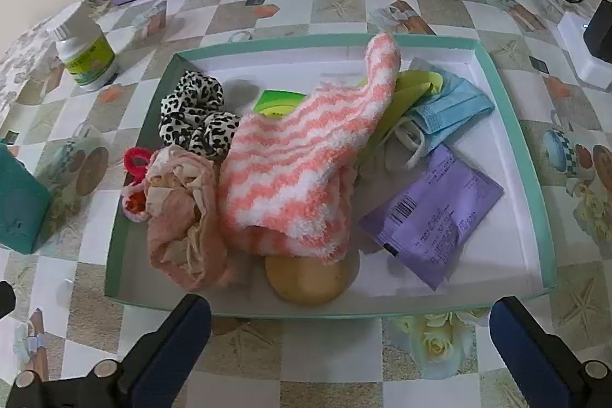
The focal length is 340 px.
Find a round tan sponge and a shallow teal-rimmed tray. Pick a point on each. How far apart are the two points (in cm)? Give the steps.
Round tan sponge: at (309, 278), depth ≈ 20.4 cm
Shallow teal-rimmed tray: at (517, 153), depth ≈ 23.6 cm
Difference in the image plane ≈ 17.7 cm
Depth difference = 23.6 - 20.4 = 3.2 cm
Straight-line distance = √(difference in the image plane² + depth difference²) = √(17.7² + 3.2²) = 18.0 cm
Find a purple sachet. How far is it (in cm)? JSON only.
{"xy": [435, 213], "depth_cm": 21.3}
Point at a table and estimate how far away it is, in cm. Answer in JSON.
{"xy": [331, 404], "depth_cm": 17.8}
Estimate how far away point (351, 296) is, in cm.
20.9
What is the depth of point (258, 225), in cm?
16.6
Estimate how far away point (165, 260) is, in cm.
17.8
